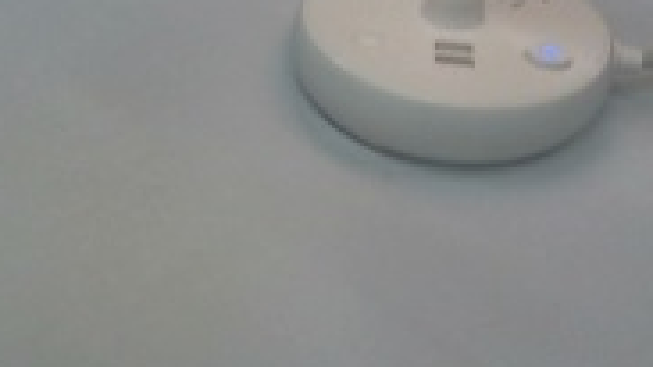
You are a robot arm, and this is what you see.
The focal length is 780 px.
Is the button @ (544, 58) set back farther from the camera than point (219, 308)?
yes
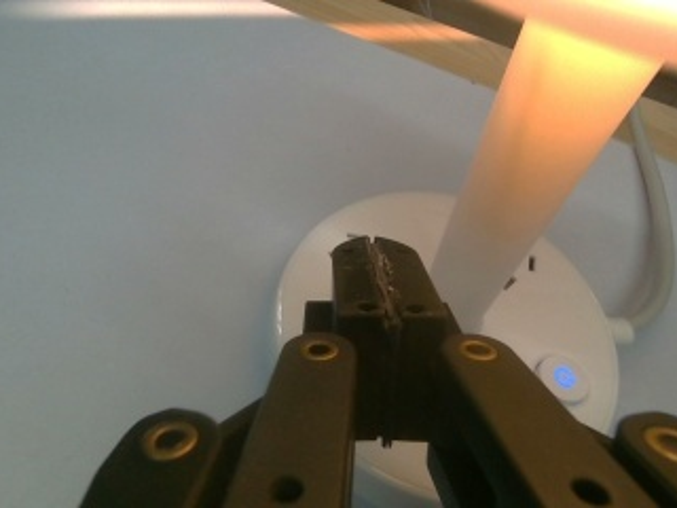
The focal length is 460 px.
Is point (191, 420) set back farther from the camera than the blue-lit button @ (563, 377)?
no
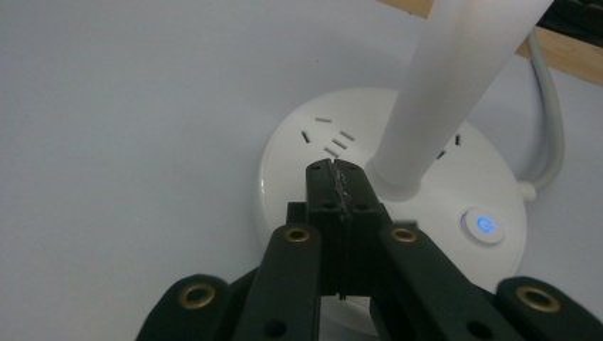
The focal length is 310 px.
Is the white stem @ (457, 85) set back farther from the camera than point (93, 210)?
no
